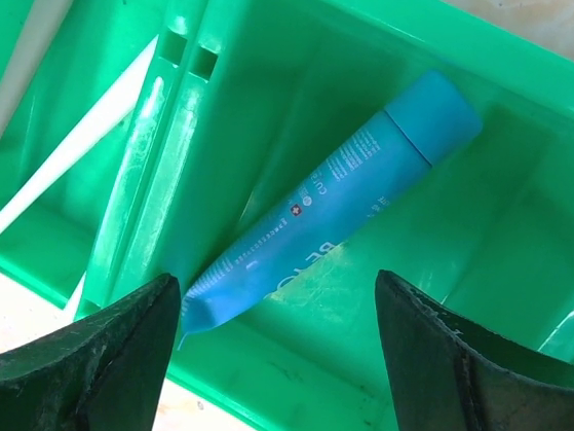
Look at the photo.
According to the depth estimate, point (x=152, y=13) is 19.2 cm from the camera.
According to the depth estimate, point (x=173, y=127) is 14.3 cm from the camera.
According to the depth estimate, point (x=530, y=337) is 14.6 cm from the camera.
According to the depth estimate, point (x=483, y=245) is 17.8 cm from the camera.
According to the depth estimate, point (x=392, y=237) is 18.8 cm from the camera.
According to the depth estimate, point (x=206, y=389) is 18.9 cm from the camera.
